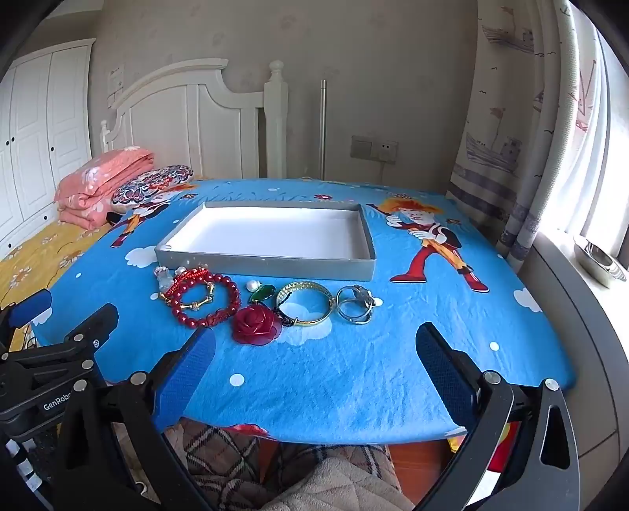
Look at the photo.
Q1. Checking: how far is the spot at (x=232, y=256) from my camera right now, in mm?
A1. ~280 mm

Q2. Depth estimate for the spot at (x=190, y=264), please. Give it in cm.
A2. ~29.2 cm

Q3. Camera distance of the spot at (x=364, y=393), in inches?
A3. ~6.9 in

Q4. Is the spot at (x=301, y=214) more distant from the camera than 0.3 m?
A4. yep

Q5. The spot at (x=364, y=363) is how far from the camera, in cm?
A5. ~20.1 cm

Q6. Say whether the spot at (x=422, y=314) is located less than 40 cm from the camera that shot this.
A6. yep

